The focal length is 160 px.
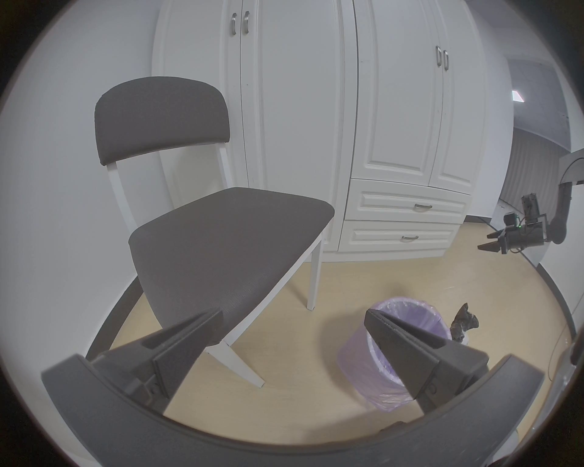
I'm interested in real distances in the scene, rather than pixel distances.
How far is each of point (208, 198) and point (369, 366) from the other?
572 mm

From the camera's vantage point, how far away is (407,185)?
56.7cm

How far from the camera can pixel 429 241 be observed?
2.395 feet

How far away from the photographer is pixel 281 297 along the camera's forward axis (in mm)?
649

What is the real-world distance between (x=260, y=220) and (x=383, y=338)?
0.264 m

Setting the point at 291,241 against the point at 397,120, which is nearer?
the point at 291,241

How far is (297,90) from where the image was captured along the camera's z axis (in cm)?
41.2

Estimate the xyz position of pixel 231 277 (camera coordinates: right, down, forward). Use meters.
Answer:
(-0.070, 0.051, 0.175)

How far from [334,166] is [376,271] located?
570 mm

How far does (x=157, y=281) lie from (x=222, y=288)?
0.096 meters

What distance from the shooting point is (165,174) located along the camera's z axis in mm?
553

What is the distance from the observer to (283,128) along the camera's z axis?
0.486 metres

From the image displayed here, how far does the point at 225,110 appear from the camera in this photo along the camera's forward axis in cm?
40.4

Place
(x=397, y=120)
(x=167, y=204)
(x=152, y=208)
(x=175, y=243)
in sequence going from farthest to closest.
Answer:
(x=167, y=204) > (x=152, y=208) > (x=397, y=120) > (x=175, y=243)

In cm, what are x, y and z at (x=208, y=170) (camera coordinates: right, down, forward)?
(-32.5, -24.9, 55.1)

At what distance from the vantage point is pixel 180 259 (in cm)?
19.8

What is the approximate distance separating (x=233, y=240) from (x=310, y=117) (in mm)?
493

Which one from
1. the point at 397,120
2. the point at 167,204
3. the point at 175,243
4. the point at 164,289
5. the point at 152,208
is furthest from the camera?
the point at 167,204

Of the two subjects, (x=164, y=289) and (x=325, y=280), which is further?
(x=325, y=280)

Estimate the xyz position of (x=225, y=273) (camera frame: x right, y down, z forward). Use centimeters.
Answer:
(-7.9, 4.8, 18.0)

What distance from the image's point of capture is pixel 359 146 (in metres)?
0.509

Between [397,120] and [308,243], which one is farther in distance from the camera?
[397,120]

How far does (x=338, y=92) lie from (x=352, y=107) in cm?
7.1
